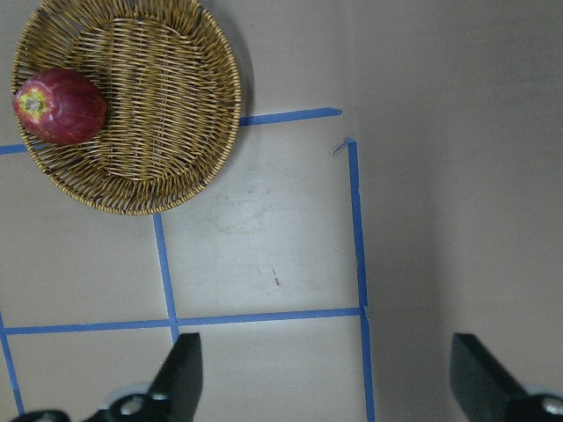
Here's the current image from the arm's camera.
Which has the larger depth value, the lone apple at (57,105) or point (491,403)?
lone apple at (57,105)

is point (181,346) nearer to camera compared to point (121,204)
yes

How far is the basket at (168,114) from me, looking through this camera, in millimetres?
459

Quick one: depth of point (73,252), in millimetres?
505

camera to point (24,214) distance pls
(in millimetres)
502

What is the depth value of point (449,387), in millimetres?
495

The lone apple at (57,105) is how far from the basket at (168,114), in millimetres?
110

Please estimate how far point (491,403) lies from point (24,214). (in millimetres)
546

